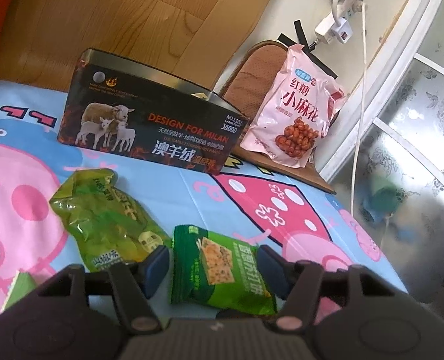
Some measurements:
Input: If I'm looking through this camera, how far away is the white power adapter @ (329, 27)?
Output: Depth: 41.8 centimetres.
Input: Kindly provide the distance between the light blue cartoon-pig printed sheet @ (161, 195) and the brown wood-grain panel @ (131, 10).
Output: I'd say 30.5 centimetres.
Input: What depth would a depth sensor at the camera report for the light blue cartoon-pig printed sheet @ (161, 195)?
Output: 22.2 centimetres, roughly.
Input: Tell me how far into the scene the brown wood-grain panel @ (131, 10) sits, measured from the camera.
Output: I'd estimate 29.9 centimetres.
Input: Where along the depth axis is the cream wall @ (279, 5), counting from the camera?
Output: Looks like 39.2 centimetres.
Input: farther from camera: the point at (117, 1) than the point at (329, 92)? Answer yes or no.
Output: No.
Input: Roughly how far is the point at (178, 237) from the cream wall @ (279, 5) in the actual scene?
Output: The distance is about 48.1 centimetres.
